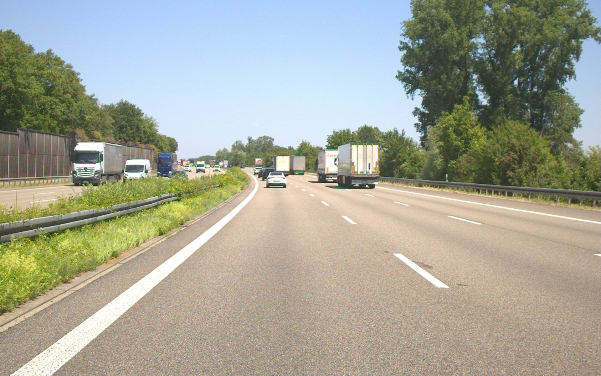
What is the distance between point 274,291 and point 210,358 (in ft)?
15.8

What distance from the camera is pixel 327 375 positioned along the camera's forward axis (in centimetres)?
810

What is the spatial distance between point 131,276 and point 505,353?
7643 millimetres

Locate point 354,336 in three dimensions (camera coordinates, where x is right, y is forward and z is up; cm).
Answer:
(52, 1005, -142)

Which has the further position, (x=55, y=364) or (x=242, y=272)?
(x=242, y=272)

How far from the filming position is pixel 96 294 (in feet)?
43.6

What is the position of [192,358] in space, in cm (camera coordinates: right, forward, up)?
(-86, 871, -141)

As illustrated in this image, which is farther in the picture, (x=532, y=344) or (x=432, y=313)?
(x=432, y=313)

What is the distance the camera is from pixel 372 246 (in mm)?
22015

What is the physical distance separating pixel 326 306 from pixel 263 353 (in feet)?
10.1

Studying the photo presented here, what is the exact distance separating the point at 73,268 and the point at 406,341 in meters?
6.56

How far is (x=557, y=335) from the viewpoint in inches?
398

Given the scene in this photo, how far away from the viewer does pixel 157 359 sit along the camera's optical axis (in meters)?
8.90

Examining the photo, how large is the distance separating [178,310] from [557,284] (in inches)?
222

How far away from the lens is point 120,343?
9.60 metres

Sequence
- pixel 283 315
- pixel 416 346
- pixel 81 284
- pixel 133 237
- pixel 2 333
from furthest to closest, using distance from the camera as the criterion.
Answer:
pixel 133 237 → pixel 81 284 → pixel 283 315 → pixel 2 333 → pixel 416 346

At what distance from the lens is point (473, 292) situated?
45.2 ft

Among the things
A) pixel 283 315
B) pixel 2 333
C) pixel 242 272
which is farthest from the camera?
pixel 242 272

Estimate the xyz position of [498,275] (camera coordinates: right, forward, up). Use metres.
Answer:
(2.96, 15.85, -1.35)

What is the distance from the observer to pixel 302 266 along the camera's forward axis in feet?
56.5

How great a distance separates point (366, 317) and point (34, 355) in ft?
12.2

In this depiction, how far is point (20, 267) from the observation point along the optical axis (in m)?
13.4

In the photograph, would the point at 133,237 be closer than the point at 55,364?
No
